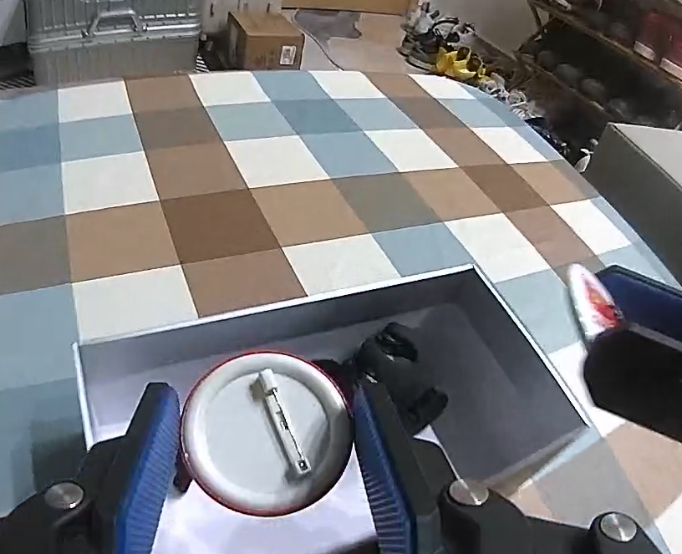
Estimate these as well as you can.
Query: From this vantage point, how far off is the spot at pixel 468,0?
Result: 2059 millimeters or so.
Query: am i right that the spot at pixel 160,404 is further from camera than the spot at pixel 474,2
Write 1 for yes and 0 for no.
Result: 0
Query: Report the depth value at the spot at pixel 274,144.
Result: Maybe 401 millimeters.
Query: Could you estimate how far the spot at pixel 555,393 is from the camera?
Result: 203 millimeters from the camera.
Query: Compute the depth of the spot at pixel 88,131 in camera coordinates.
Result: Close to 365 millimeters.
